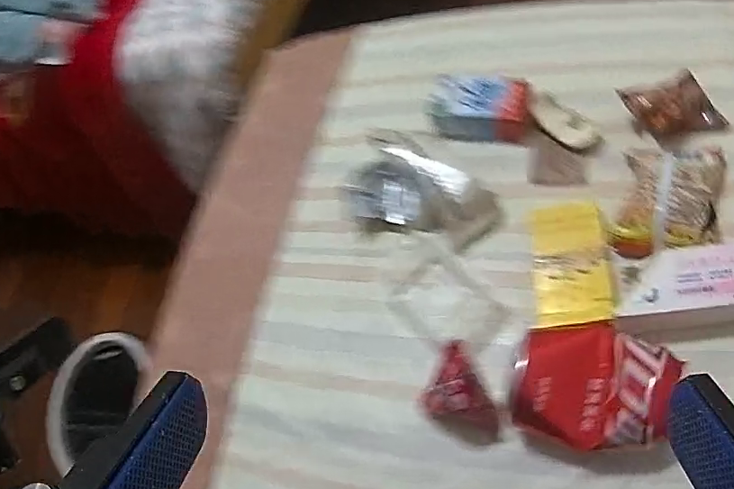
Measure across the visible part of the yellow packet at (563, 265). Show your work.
Real size ≈ 5.8 cm
Endpoints: (532, 267), (611, 262)
Size in the image = √((611 − 532)² + (267 − 262)²) = 79 px
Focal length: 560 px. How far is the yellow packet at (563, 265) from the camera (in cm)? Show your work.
Distance from the camera = focal length × real size / size in the image = 560 × 5.8 / 79 = 41.1 cm
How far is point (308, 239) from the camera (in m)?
0.500
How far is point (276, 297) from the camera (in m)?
0.476
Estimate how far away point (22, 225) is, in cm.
147.6
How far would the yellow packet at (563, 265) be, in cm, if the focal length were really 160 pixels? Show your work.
Distance from the camera = focal length × real size / size in the image = 160 × 5.8 / 79 = 11.7 cm
